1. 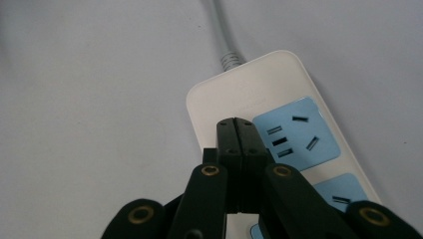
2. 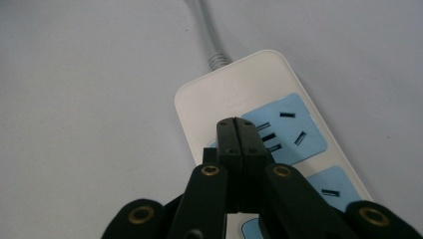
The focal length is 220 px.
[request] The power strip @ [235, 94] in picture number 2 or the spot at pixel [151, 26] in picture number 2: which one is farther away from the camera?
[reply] spot at pixel [151, 26] in picture number 2
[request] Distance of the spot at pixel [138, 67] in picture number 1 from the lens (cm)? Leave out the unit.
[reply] 17.7
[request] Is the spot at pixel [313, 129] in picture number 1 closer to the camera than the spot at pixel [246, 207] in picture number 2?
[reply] No
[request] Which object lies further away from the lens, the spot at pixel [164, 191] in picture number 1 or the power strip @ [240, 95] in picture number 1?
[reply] spot at pixel [164, 191] in picture number 1
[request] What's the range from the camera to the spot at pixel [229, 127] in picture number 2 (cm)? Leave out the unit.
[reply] 8.8
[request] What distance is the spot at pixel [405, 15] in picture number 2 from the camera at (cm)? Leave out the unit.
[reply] 14.6
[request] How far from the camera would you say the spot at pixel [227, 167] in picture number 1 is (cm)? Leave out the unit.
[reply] 7.3
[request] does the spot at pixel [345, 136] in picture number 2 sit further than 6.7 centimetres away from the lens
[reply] Yes
